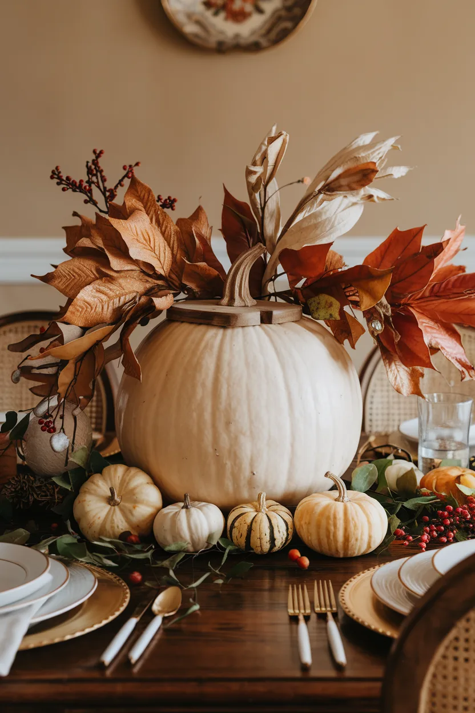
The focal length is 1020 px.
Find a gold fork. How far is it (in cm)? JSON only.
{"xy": [329, 609], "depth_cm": 109.0}
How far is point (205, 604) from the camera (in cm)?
111.1
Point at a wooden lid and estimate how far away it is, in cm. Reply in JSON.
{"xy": [236, 301], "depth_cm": 136.8}
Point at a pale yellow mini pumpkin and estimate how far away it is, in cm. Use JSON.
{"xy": [340, 521], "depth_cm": 121.9}
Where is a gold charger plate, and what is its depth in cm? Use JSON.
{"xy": [83, 613], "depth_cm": 107.0}
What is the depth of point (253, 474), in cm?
129.5
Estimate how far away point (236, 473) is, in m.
1.291
